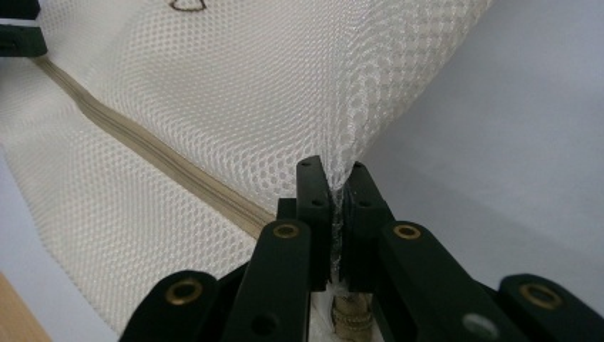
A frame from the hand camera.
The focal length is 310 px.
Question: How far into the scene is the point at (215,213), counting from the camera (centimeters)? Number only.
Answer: 14.2

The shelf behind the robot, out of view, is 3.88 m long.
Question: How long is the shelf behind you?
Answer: 3.88 m

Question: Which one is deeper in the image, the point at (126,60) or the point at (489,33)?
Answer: point at (126,60)

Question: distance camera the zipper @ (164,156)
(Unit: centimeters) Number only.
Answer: 17.0

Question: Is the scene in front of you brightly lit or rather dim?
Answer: It is rather dim, with soft, greyish light.

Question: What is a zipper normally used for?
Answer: It is used to open and close an item such as a bag or a piece of clothing.

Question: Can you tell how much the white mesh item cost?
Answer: No, I can't tell its price from this photo.

